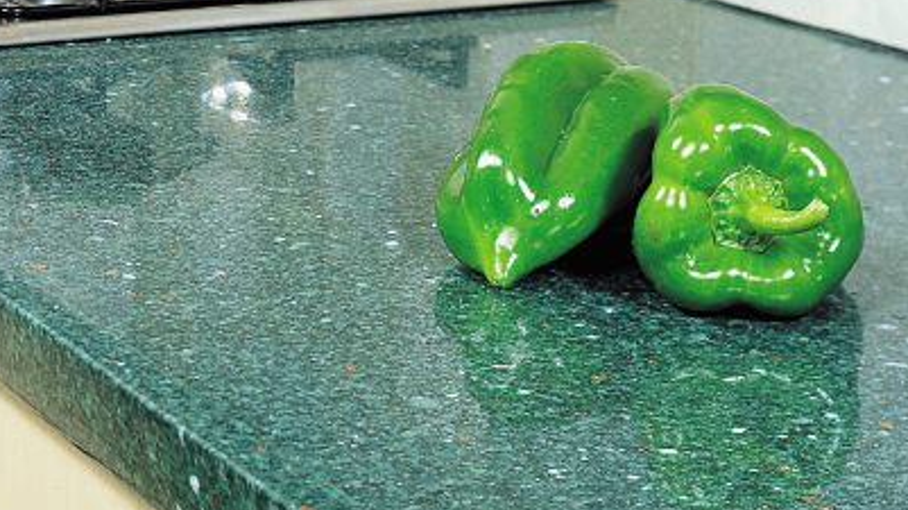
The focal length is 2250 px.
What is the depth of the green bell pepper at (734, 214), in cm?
86.2
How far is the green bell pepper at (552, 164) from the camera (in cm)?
90.7
